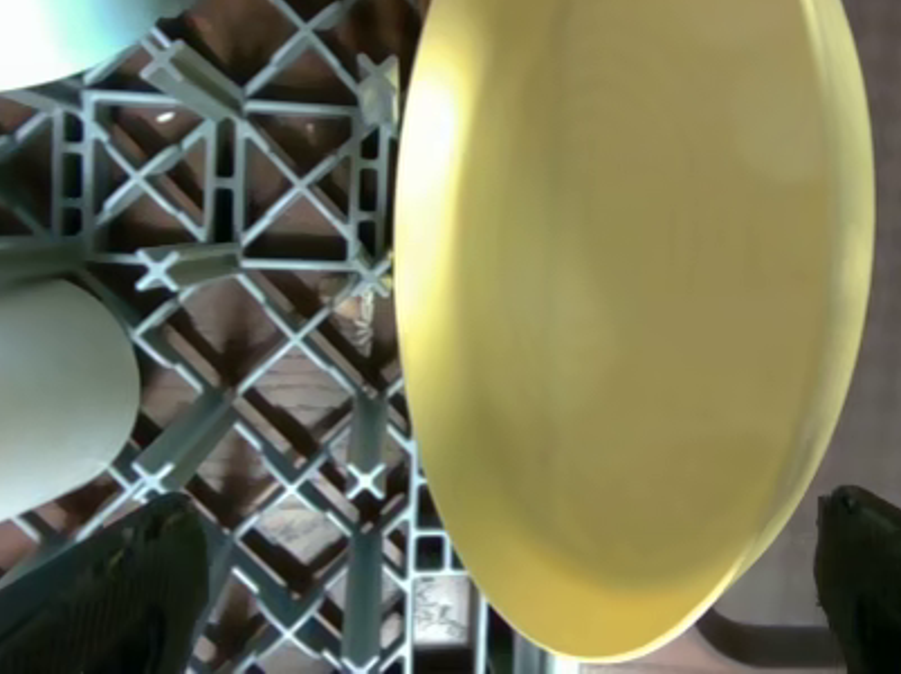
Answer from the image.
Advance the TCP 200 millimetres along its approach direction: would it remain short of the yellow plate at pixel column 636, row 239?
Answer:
no
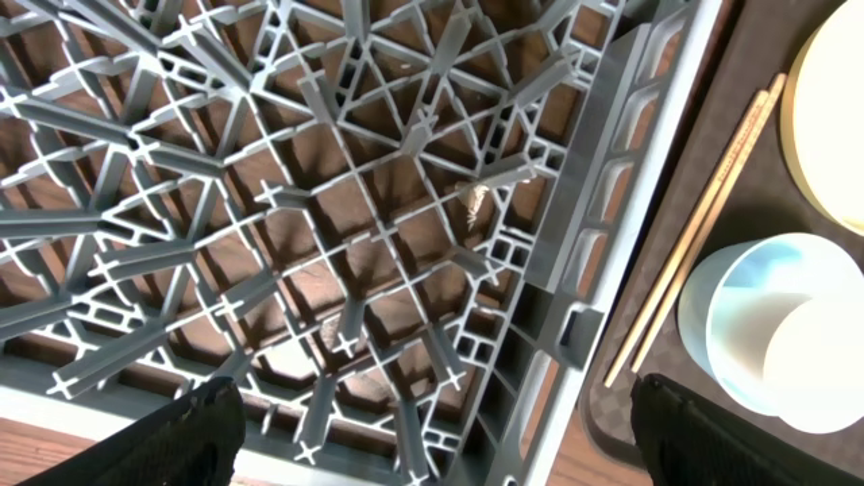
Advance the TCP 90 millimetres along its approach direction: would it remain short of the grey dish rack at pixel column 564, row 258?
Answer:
yes
